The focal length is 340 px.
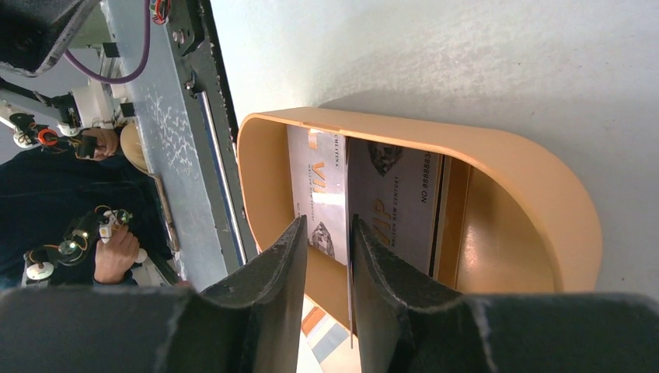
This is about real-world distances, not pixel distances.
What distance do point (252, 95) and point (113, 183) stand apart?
98.9 centimetres

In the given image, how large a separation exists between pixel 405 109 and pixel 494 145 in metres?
0.062

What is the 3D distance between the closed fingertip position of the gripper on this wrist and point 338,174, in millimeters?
43

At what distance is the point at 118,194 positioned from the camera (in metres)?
1.042

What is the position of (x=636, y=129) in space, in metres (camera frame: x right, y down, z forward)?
(0.087, -0.016, 0.095)

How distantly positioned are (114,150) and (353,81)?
935mm

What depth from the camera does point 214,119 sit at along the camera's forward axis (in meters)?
0.357

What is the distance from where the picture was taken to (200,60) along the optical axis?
0.344 m

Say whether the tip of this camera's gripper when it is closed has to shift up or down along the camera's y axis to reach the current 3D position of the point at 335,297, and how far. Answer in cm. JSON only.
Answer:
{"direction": "down", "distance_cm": 4.5}

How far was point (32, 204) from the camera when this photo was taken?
36.57 inches

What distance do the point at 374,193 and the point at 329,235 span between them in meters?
0.048

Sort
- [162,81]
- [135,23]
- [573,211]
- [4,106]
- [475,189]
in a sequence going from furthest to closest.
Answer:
1. [4,106]
2. [135,23]
3. [162,81]
4. [475,189]
5. [573,211]

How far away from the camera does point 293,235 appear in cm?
11.6

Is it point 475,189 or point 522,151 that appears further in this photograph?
point 475,189

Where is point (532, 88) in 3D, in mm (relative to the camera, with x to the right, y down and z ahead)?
(68, -33, 113)

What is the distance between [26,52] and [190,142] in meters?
0.301

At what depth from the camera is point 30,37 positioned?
5.44 inches

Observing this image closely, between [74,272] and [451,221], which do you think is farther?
[74,272]

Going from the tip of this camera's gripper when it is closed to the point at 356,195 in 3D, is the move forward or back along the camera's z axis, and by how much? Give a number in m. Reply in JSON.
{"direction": "forward", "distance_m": 0.037}

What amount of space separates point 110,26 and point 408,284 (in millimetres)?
860

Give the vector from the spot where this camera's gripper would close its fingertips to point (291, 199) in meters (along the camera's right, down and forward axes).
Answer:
(-0.027, -0.008, 0.089)

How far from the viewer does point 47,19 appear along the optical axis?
0.129m

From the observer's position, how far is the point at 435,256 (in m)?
0.156

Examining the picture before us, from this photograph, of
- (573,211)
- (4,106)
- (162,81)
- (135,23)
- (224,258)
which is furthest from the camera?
(4,106)

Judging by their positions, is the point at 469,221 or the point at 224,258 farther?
the point at 224,258

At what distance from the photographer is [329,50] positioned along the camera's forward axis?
19.0 centimetres

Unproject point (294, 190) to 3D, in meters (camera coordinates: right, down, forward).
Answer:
(-0.026, 0.003, 0.230)
